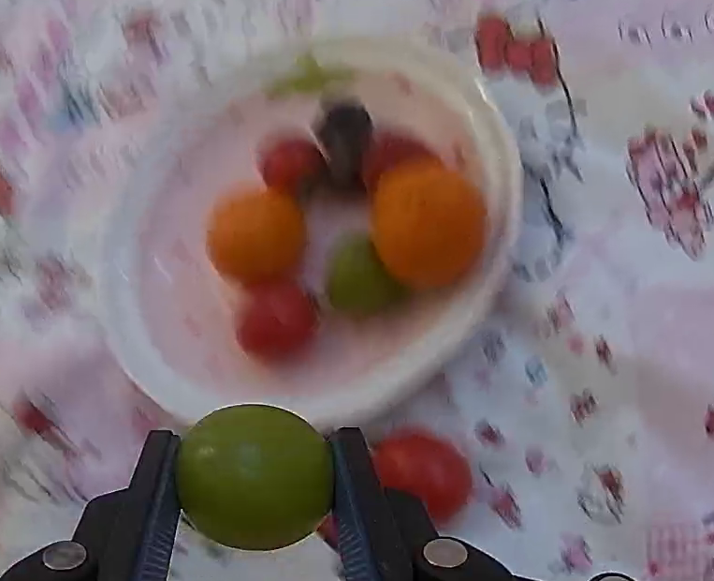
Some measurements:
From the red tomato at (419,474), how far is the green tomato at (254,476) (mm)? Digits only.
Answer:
90
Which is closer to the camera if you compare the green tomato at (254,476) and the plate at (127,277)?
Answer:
green tomato
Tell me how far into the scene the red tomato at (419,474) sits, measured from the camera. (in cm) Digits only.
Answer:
18.1
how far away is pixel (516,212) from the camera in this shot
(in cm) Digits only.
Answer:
20.5
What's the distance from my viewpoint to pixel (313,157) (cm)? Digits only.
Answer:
25.6
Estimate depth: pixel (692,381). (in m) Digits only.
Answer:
0.164
